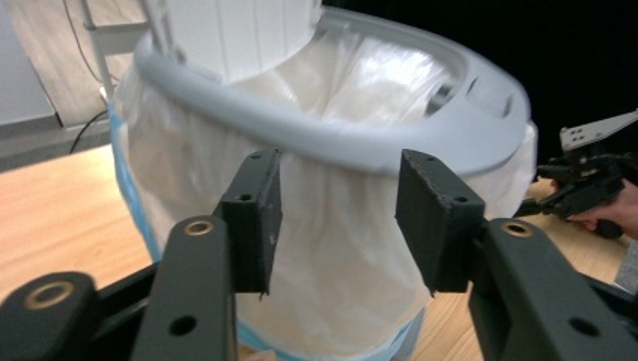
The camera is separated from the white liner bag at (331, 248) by 5.7 in.
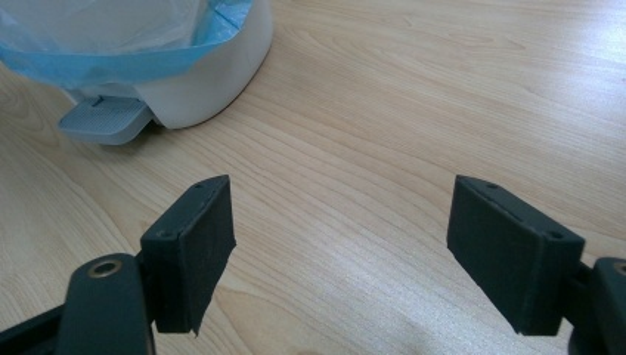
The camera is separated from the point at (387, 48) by 11.3 in.
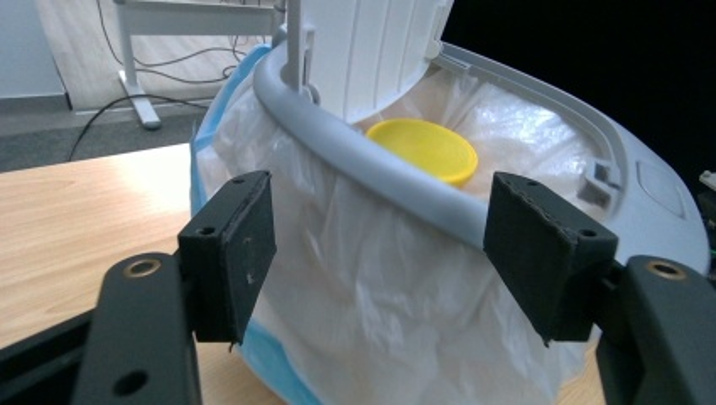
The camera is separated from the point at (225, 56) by 85.4 in.
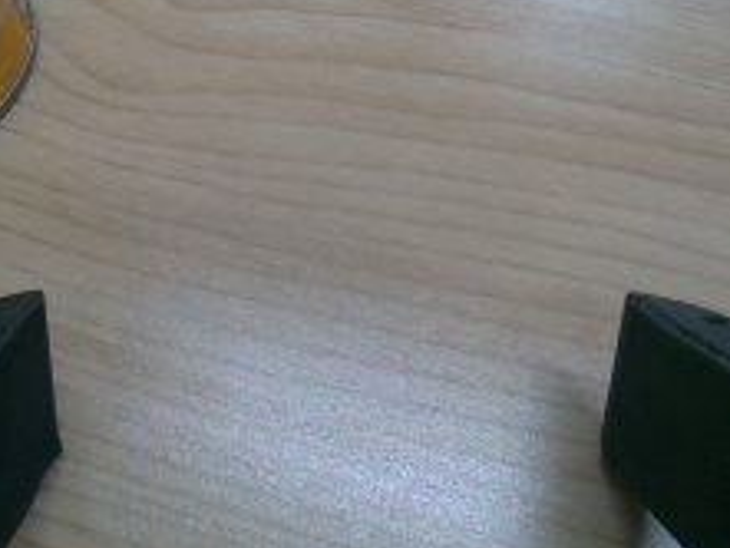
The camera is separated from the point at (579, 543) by 3.9 in.
